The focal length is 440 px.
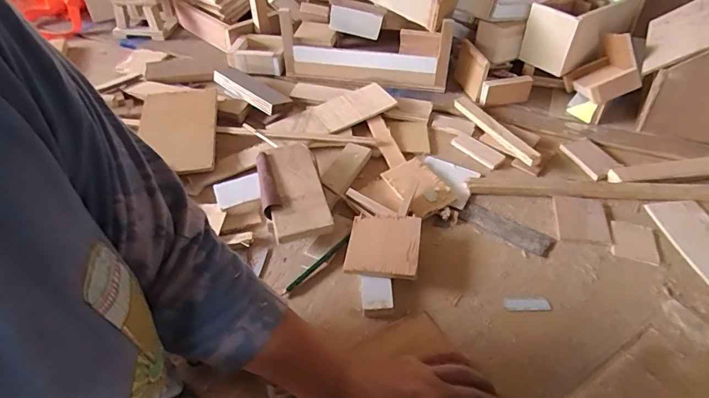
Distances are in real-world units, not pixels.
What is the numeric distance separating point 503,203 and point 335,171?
233mm

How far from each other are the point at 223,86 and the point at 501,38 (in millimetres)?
488

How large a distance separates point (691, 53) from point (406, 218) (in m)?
0.454

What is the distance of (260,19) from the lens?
0.864 metres

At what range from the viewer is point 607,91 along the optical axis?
26.00 inches

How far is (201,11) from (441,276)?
2.477 feet

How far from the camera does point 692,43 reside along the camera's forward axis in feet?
1.988

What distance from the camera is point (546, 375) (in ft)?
1.397

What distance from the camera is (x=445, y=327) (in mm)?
463

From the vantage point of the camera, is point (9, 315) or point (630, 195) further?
point (630, 195)

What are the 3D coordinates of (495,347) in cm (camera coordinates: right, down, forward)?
(14.4, 15.2, 44.8)

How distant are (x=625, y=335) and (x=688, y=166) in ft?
1.030

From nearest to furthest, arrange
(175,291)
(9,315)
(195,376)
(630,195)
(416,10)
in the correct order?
(9,315)
(175,291)
(195,376)
(630,195)
(416,10)

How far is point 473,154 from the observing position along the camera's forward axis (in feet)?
2.136

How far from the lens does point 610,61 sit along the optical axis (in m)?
0.706

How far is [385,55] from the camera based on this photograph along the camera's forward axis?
74.1 cm

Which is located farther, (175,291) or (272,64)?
(272,64)

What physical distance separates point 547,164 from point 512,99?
0.151 m

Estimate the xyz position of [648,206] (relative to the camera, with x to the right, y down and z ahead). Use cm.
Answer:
(38.3, 1.0, 57.3)

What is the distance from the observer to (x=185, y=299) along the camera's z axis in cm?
34.9

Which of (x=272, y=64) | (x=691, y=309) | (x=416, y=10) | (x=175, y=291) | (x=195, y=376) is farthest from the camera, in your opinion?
(x=272, y=64)

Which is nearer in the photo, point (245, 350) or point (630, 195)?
point (245, 350)

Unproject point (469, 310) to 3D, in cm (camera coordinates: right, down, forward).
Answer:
(12.5, 12.1, 47.5)
